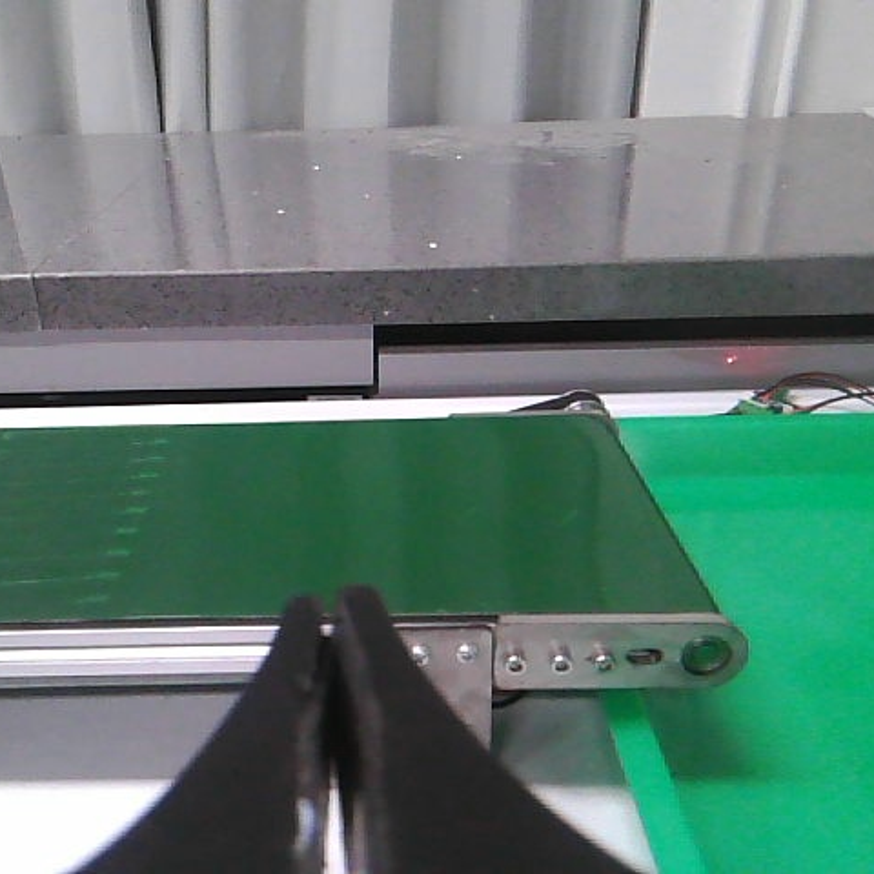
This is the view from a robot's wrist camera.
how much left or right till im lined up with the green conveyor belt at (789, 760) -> 16.1 centimetres right
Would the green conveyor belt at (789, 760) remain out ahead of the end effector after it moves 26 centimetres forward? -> No
